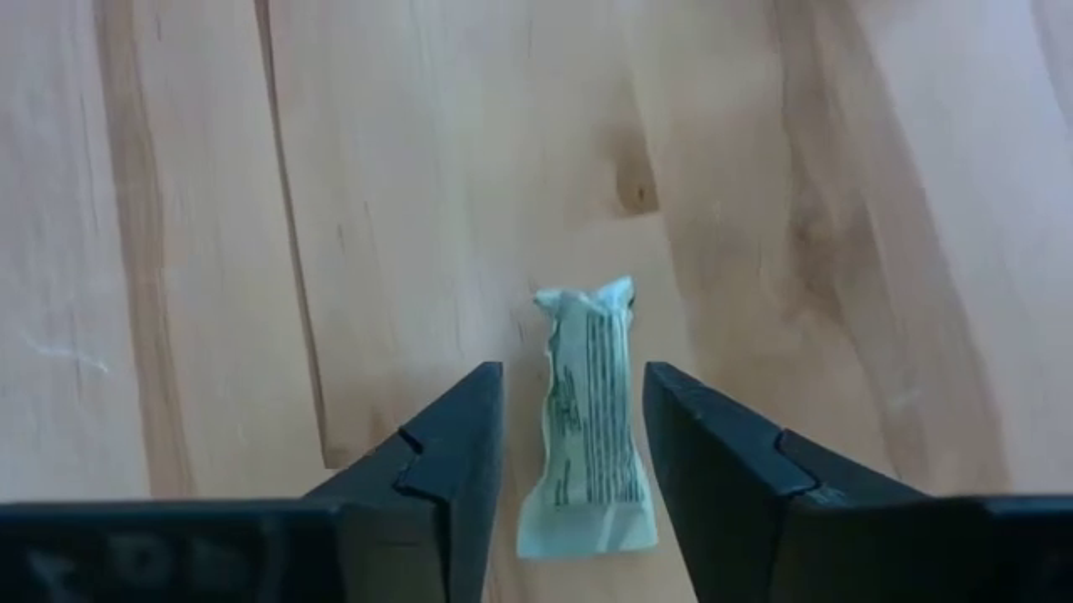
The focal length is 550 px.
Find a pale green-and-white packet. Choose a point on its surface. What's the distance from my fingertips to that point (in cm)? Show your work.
Where the fingertips would meet: at (585, 393), depth ≈ 10.9 cm
Pale green-and-white packet: at (587, 510), depth ≈ 10.9 cm
Forward = object depth − fingertip depth = 10.9 − 10.9 = 0.0 cm
Right of the fingertips ≈ 0.0 cm
Down from the fingertips ≈ 2.3 cm
Distance = √(forward² + right² + down²) = √(0.0² + 0.0² + 2.3²) = 2.3 cm
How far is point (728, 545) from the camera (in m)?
0.074
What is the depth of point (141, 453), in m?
0.126
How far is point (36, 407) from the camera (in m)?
0.130
